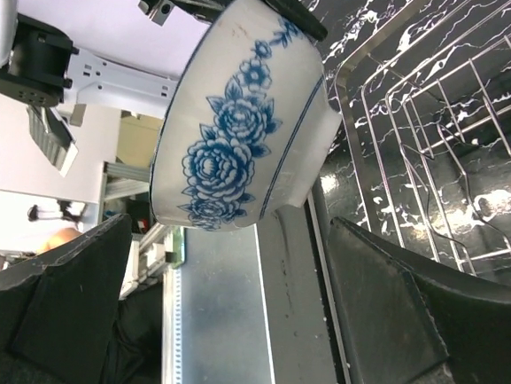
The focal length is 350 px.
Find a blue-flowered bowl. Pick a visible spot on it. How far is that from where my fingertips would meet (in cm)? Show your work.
Where the fingertips would meet: pixel (226, 220), depth ~ 14.9 cm
Blue-flowered bowl: pixel (251, 124), depth ~ 12.2 cm
Ahead = object depth - fingertip depth = 12.2 - 14.9 = -2.7 cm
Right of the fingertips ~ 0.9 cm
Down from the fingertips ~ -3.7 cm
Total distance = sqrt(ahead**2 + right**2 + down**2) = sqrt((-2.7)**2 + 0.9**2 + (-3.7)**2) = 4.7 cm
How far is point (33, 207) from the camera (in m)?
2.98
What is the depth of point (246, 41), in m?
0.12
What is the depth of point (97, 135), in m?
2.48
